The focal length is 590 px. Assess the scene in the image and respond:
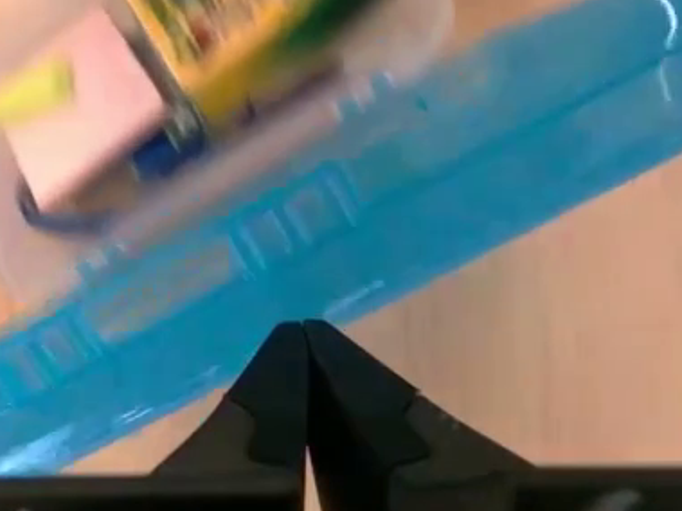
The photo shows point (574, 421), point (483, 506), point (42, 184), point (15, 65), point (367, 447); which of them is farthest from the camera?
point (15, 65)

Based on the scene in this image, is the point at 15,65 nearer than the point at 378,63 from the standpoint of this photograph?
No

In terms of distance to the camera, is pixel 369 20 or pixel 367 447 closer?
pixel 367 447

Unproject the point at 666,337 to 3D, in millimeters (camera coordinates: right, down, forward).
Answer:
(105, 27, 210)

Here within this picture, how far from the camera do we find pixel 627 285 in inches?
8.49

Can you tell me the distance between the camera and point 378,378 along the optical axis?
3.24 inches

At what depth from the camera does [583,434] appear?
0.208 meters

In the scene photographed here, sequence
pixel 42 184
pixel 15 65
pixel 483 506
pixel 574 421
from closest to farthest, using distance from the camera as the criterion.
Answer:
1. pixel 483 506
2. pixel 574 421
3. pixel 42 184
4. pixel 15 65

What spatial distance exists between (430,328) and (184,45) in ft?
0.483

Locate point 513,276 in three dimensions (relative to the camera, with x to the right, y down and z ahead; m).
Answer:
(0.060, 0.007, 0.221)

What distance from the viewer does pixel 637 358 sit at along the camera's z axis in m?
0.211

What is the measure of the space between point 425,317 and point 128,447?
0.441ft

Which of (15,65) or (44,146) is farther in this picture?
(15,65)

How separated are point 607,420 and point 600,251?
0.187 feet

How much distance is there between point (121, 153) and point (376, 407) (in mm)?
197

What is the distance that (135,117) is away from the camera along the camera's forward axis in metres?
0.230

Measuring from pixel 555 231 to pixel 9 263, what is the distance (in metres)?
0.243

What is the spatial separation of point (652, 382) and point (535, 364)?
3.5cm

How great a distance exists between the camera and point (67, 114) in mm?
241

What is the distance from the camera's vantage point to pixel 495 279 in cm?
22.1

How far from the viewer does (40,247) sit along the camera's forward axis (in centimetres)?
26.8

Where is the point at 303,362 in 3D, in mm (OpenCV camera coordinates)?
(-6, 16, 86)

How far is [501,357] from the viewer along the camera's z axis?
217mm
